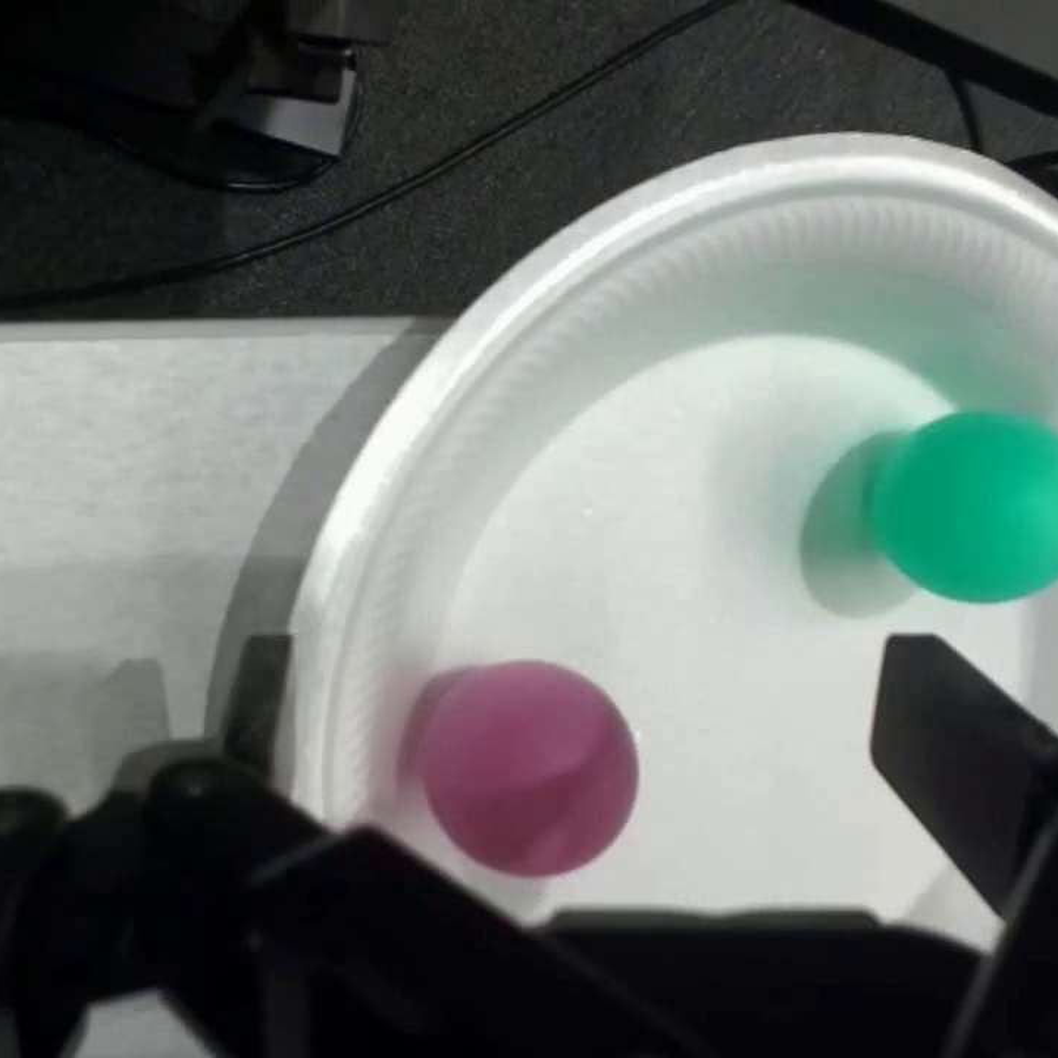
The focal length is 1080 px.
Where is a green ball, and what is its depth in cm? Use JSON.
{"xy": [986, 506], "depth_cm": 20.6}
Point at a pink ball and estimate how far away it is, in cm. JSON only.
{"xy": [532, 769], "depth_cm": 18.9}
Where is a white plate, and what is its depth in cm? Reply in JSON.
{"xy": [691, 588], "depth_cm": 23.0}
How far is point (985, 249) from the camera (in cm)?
20.5
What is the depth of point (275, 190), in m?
0.96
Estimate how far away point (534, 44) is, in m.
1.01
